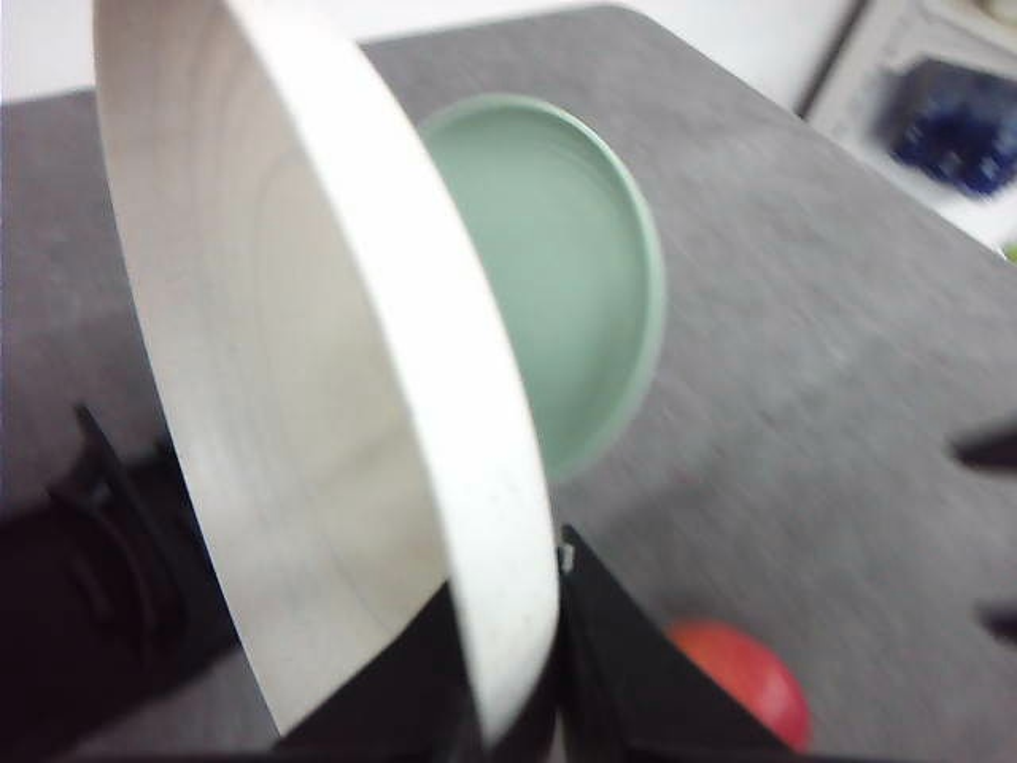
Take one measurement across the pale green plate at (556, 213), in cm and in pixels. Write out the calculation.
Real span ≈ 17.1 cm
Edge pixels: (507, 96), (627, 420)
Span in pixels = sqrt((627 - 507)^2 + (420 - 96)^2) = 346 px
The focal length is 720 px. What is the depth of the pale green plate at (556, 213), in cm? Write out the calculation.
Distance = focal length * real span / span in pixels = 720 * 17.1 / 346 = 35.6 cm
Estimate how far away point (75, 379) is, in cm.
41.0
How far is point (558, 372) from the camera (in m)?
0.375
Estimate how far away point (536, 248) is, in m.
0.379
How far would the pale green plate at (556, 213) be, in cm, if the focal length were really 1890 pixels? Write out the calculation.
Distance = focal length * real span / span in pixels = 1890 * 17.1 / 346 = 93.4 cm
